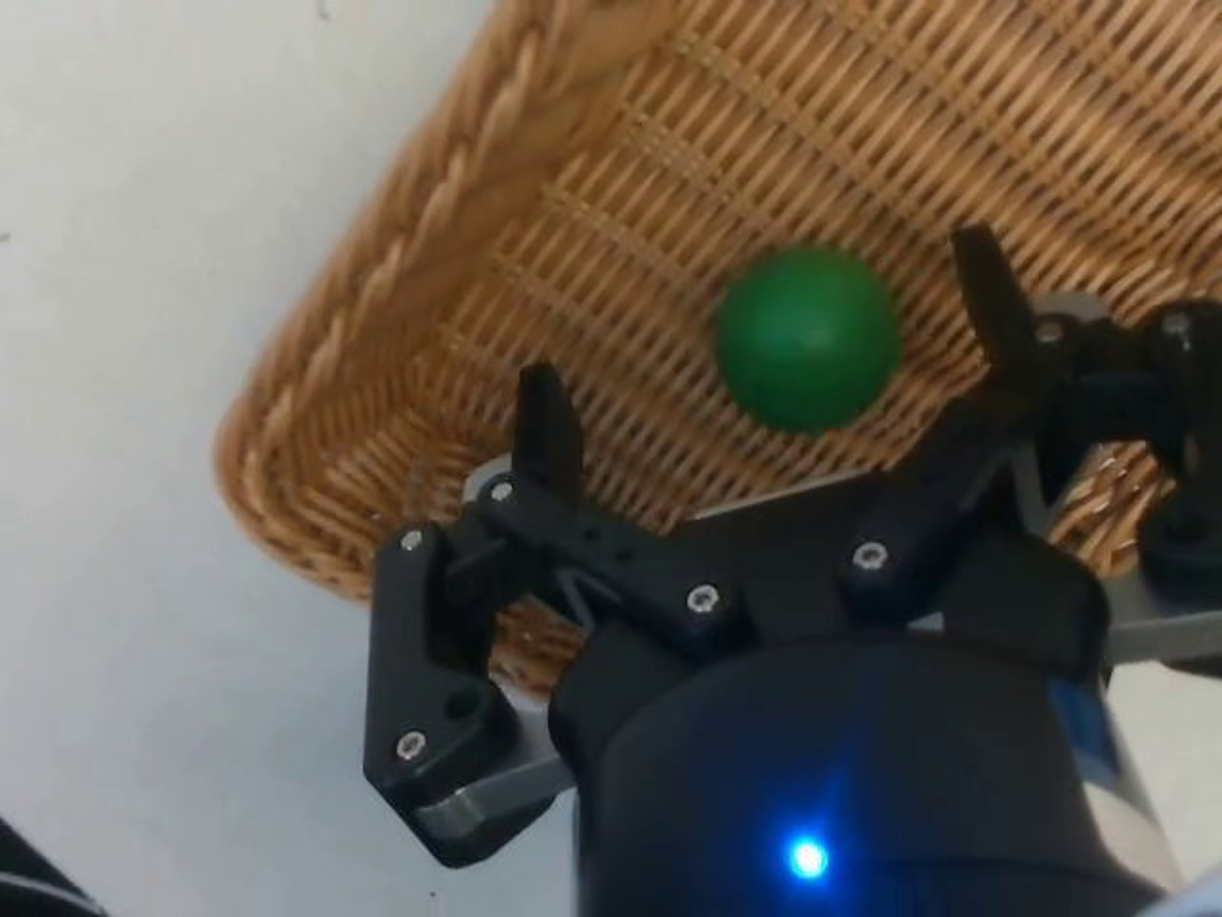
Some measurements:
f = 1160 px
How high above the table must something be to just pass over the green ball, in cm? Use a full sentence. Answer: The top of the green ball is 4.8 centimetres above the table.
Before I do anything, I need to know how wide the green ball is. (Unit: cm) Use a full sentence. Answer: The real width of the green ball is roughly 4.3 centimetres.
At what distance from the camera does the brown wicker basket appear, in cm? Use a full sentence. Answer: Measured from the camera, the brown wicker basket is 28.4 centimetres away.
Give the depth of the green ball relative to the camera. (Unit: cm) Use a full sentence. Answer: Seen from the camera, the green ball lies at a depth of 26.4 centimetres.
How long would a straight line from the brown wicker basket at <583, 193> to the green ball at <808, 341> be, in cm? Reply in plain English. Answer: Straight-line distance, the brown wicker basket at <583, 193> to the green ball at <808, 341>: 6.8 centimetres.
